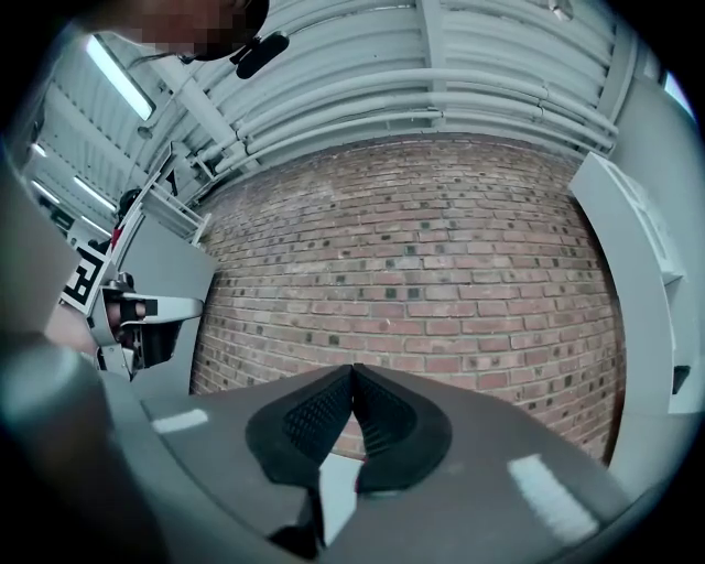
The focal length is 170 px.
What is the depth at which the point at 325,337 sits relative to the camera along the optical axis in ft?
1.928

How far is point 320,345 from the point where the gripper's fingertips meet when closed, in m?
0.523

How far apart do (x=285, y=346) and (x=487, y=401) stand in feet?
2.250

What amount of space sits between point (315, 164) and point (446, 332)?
1.318 metres

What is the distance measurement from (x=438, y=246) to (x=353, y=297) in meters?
0.392

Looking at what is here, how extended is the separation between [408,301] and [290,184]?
43.42 inches

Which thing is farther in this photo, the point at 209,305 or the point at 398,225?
the point at 209,305

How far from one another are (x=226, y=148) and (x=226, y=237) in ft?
2.834

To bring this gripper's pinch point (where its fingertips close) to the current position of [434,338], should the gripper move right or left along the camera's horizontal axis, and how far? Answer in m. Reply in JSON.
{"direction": "right", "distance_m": 0.271}

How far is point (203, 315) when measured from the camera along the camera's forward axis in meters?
0.821

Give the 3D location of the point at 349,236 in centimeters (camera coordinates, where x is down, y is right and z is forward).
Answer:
(-20.0, -1.6, 72.7)

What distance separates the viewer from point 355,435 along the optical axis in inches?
16.96

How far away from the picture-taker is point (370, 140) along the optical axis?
104.0 centimetres

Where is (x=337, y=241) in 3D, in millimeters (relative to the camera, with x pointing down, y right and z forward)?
(-177, -71, 732)

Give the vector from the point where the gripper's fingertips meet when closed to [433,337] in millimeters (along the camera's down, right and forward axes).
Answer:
(131, 268, 389)

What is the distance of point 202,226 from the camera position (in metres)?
1.088

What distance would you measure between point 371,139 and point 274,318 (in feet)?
4.576

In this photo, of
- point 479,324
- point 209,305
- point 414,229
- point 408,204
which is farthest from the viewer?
point 209,305

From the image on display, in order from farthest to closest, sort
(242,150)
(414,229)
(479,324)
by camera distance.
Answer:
(242,150) > (414,229) > (479,324)

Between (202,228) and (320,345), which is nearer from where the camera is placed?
(320,345)

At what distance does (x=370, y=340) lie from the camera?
0.545 m

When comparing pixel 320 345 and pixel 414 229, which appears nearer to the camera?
pixel 320 345

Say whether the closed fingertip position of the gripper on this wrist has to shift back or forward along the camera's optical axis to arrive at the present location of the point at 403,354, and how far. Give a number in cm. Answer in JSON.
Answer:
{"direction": "forward", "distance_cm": 39.5}

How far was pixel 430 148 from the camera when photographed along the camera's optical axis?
0.850 m

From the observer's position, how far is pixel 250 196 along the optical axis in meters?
1.162

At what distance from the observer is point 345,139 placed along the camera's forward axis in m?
1.109

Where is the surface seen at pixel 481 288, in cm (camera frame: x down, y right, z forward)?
(2.5, 45.7, 50.5)
